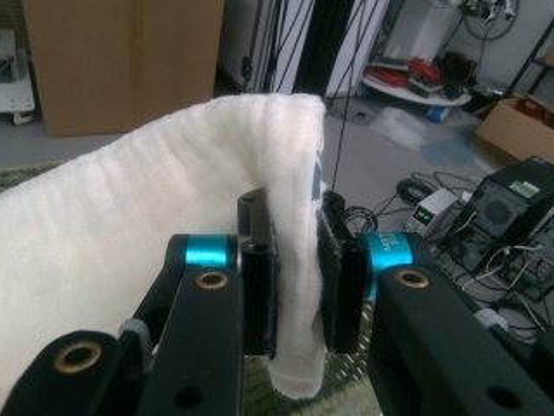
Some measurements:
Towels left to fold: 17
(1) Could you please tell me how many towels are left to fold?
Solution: 17 towels
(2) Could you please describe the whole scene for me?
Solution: A black gripper with bright blue bands is holding a piece of white fabric between its two fingers. Behind it is a cluttered indoor space with a grey floor, cardboard boxes, and black electronic equipment surrounded by tangled cables.
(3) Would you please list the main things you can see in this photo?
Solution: Gripper, white cloth, cardboard boxes, cables, electronic equipment
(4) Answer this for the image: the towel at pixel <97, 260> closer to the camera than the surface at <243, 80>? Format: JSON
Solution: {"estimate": true}
